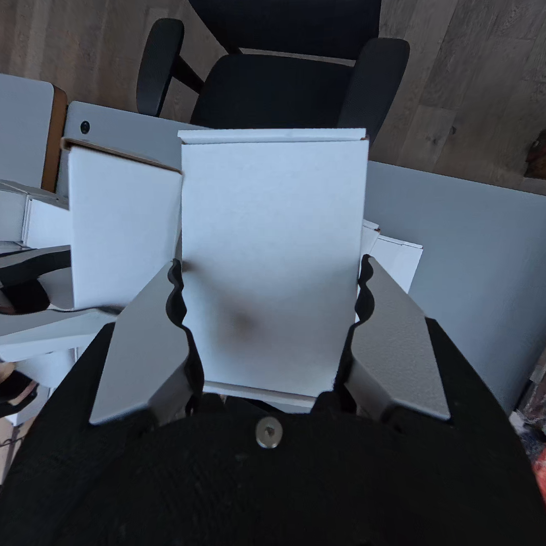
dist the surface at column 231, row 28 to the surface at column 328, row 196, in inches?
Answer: Around 32.1 in.
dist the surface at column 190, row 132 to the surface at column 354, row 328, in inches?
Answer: Around 5.0 in.
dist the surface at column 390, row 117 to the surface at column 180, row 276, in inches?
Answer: Around 53.3 in.
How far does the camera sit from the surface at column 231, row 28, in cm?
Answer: I'd estimate 62.4 cm.
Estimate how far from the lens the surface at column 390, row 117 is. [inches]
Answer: Estimated at 42.7 in.
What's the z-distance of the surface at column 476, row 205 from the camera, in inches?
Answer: Around 16.1 in.
